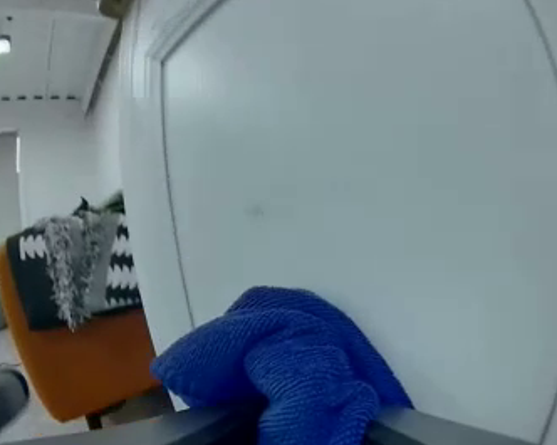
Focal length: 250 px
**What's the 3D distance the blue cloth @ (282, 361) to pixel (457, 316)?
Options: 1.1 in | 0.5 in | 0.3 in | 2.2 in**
2.2 in

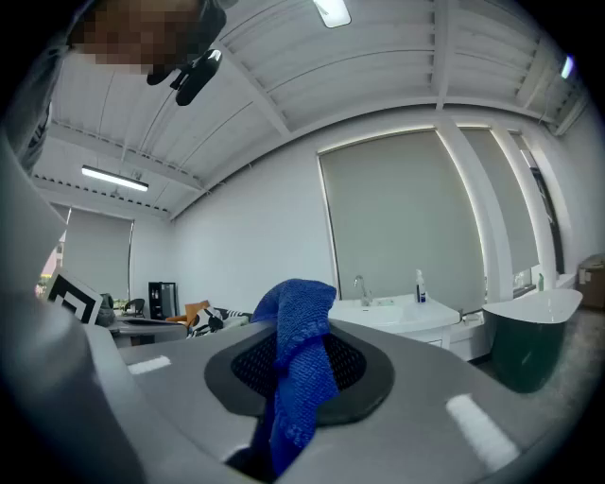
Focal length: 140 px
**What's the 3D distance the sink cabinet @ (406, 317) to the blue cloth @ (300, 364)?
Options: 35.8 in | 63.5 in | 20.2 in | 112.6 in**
35.8 in

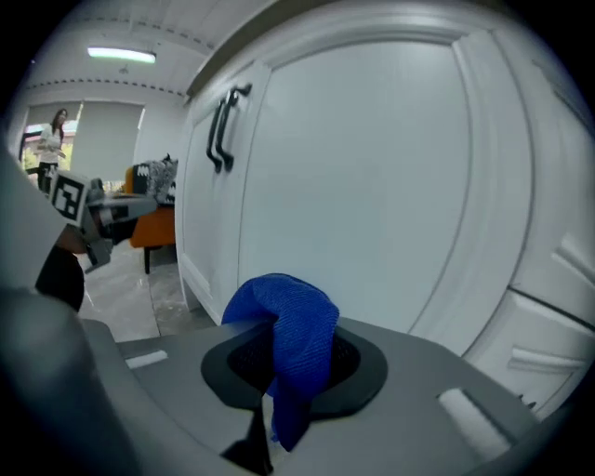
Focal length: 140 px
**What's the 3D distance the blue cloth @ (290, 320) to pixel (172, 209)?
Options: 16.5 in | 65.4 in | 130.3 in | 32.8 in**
32.8 in

